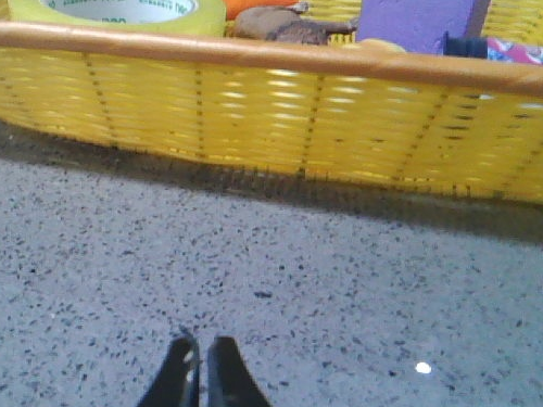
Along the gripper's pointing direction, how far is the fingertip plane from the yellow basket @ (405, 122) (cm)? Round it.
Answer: 10 centimeters.
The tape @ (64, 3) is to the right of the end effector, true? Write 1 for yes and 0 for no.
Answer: 0
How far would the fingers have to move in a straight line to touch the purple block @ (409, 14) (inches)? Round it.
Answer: 11 inches.
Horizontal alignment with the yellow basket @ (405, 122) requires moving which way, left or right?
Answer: Right.
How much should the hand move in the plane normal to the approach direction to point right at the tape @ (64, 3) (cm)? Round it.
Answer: 7 centimeters to the left and 8 centimeters up.
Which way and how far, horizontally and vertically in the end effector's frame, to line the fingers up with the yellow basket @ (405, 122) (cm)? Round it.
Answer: 8 centimeters to the right and 4 centimeters up.
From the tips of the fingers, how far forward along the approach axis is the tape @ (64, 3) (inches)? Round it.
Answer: 9 inches.
